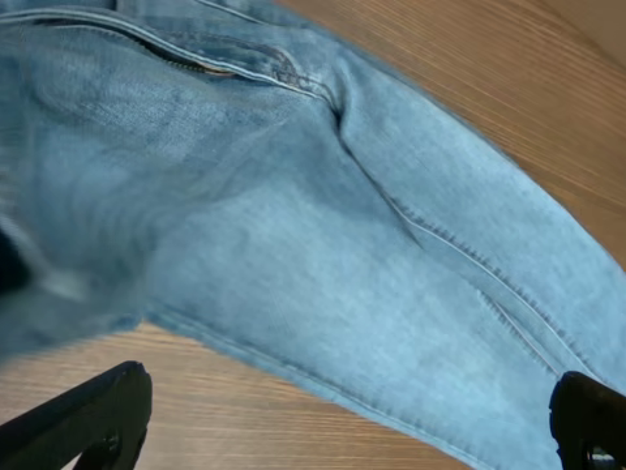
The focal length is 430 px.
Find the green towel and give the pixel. I don't see any green towel in this image.
At which pixel can you see the jeans, and how far away, in millimetres? 327,222, 363 millimeters
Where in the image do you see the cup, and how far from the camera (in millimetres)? I don't see any cup in this image.
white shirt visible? No
what's the gap in depth from the point at 232,256 to the point at 591,150 146 millimeters
